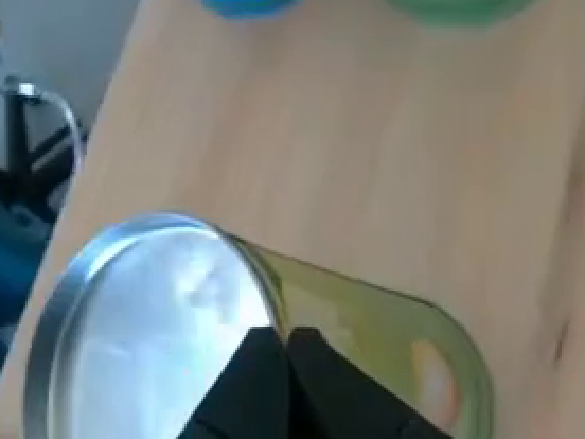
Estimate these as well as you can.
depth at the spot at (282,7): 0.297m.
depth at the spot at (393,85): 0.267m.
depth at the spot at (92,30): 1.578m.
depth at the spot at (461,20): 0.265m.
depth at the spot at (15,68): 1.605m.
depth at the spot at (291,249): 0.256m.
